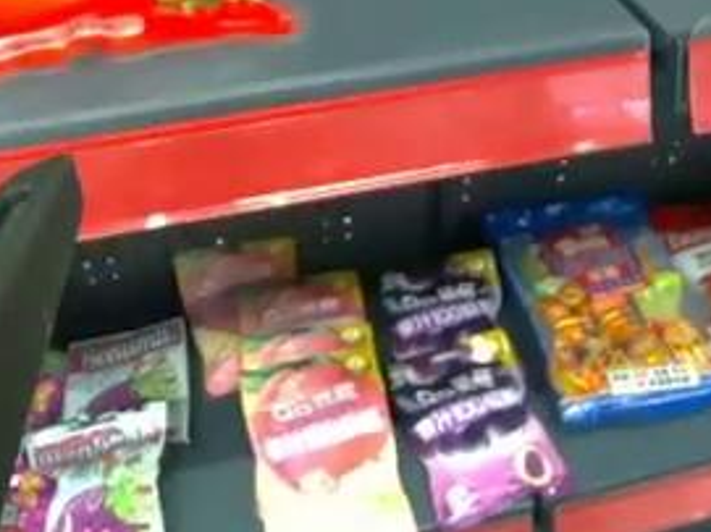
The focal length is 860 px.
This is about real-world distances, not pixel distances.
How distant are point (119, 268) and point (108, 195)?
1.549 ft

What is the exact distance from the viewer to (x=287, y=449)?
0.669 metres

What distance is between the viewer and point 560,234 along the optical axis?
31.79 inches

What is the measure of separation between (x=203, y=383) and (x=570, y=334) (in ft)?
1.043

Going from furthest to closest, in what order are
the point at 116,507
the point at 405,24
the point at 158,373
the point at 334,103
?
1. the point at 158,373
2. the point at 116,507
3. the point at 405,24
4. the point at 334,103

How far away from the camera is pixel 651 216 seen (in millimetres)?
863

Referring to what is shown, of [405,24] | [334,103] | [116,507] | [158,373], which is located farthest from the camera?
[158,373]

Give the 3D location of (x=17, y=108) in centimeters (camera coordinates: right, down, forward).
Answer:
(-13.8, -6.4, 34.7)

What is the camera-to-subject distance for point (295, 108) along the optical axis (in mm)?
346

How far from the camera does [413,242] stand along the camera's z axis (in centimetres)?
84.1

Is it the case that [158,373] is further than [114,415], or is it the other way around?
[158,373]

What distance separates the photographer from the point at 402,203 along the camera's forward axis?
812mm

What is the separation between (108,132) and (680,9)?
10.25 inches

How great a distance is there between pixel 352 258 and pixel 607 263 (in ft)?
0.785

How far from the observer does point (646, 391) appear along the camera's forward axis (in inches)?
27.38

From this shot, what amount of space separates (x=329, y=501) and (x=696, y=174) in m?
0.516

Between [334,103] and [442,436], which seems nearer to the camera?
[334,103]

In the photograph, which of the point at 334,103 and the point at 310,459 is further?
the point at 310,459

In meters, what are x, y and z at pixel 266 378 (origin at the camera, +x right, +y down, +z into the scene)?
(-0.072, 0.093, 0.704)

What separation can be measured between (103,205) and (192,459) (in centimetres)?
38.8

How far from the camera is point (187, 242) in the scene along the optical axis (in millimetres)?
802

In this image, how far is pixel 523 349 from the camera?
0.756m

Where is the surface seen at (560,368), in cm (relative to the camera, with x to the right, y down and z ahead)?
(16.9, 8.5, 71.0)
